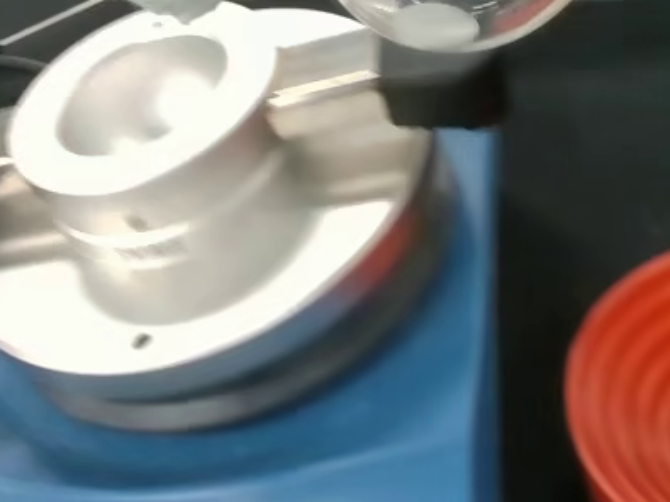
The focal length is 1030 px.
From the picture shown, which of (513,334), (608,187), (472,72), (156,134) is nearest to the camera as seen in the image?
(472,72)

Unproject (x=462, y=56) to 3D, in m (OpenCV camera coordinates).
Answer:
(0.030, -0.046, 0.246)

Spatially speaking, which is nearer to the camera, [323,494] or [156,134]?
[323,494]

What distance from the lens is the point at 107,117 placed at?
0.290 meters

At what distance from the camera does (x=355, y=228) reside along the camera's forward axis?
0.257 meters

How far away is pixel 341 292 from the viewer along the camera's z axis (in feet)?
0.821

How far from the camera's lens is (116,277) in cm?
27.1

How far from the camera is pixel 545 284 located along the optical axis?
346mm

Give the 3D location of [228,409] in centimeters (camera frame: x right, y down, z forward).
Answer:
(-2.7, 4.0, 26.2)

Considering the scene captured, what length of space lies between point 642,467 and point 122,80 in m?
0.172

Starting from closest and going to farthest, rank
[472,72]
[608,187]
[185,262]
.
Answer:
[472,72]
[185,262]
[608,187]

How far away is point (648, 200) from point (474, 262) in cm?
10.1

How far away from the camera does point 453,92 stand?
9.61 inches

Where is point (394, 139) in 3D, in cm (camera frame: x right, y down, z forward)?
(1.5, -2.9, 26.9)

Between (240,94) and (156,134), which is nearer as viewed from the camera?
(240,94)

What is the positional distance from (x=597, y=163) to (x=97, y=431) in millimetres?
202

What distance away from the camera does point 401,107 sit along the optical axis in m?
0.252

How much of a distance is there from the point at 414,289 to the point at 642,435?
0.067 m

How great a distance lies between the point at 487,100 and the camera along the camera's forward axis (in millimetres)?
246

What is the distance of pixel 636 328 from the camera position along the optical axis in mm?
273

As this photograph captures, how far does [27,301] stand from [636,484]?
0.162m

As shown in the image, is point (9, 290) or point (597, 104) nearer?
point (9, 290)

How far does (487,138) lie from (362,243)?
3.34 inches
